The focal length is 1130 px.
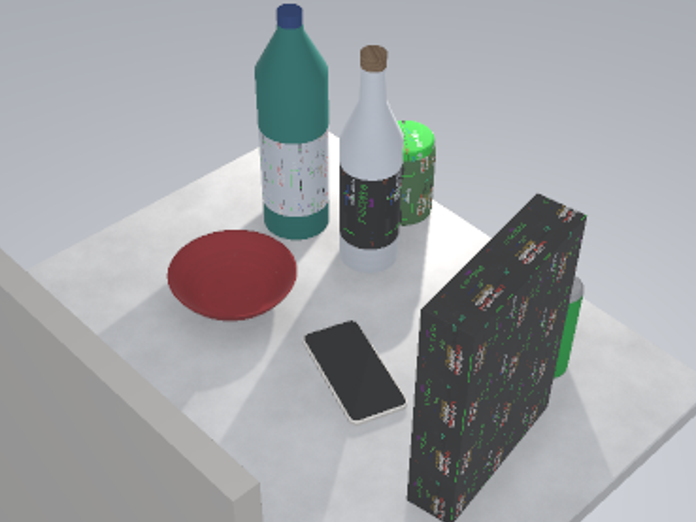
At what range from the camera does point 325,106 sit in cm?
138.7

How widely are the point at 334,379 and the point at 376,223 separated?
0.212 m

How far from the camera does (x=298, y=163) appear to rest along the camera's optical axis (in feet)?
4.633

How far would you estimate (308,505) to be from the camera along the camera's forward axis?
118.3 cm

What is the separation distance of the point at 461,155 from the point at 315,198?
1379 millimetres

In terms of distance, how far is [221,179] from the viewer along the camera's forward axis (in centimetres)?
158.9

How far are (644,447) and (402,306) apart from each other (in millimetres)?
347

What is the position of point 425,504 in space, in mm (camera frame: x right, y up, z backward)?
(81, -256, -1169)

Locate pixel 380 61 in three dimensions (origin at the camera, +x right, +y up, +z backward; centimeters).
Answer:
(3.6, 22.1, -126.8)

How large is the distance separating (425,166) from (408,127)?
0.060m

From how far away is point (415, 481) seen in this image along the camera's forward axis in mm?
1156

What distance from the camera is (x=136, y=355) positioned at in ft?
4.406

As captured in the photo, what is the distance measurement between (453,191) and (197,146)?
64.0cm

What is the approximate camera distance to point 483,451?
1.144 m

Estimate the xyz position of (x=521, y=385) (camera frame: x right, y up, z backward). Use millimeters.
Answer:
(180, -129, -1155)

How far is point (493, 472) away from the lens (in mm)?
1210

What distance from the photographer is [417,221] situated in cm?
151.3
